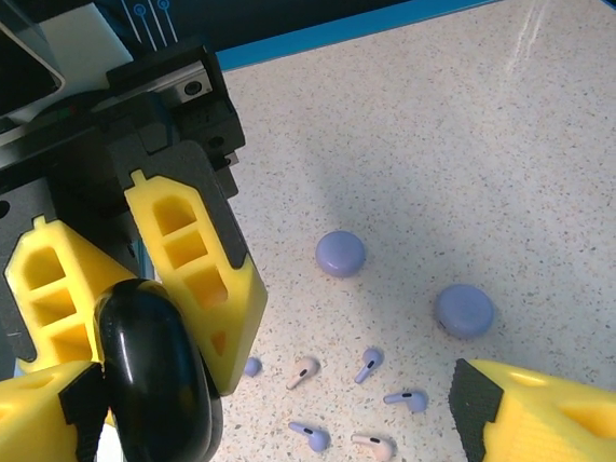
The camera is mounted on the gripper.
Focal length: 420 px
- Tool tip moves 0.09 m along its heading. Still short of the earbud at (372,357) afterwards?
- Yep.
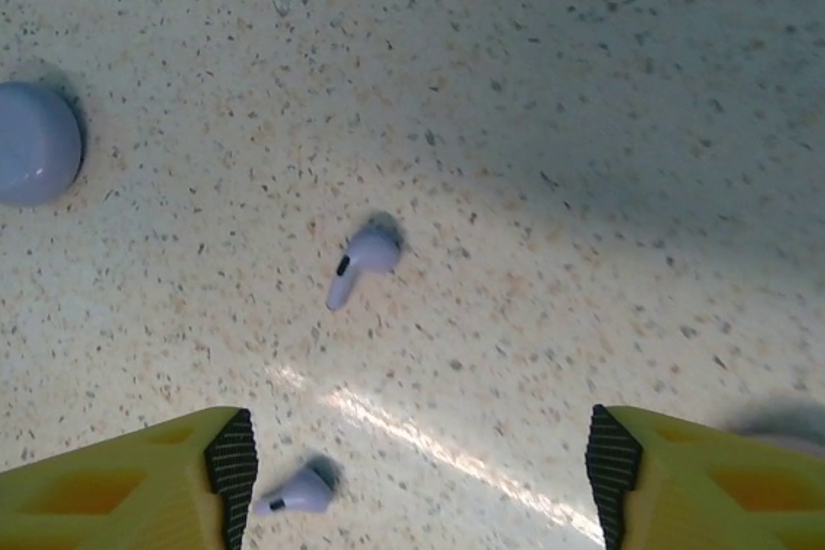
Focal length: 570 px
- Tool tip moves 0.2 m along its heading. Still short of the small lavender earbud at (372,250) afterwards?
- Nope.
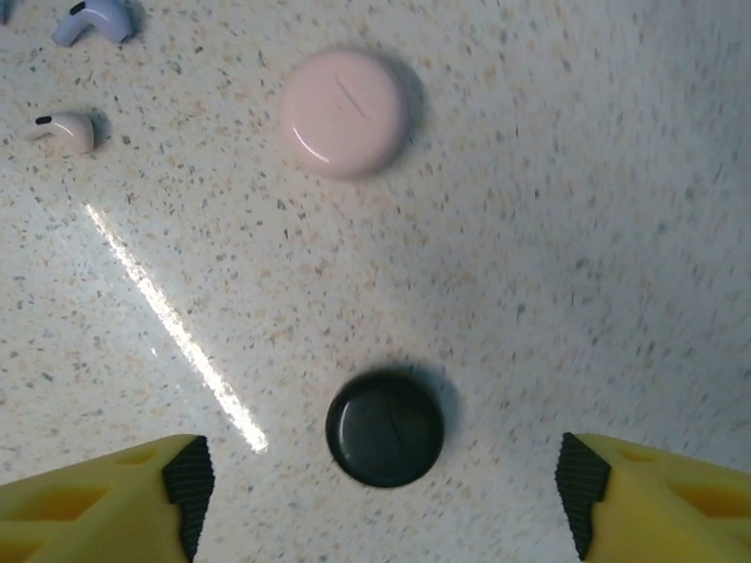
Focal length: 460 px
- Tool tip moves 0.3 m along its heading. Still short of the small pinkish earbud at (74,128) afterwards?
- Nope.
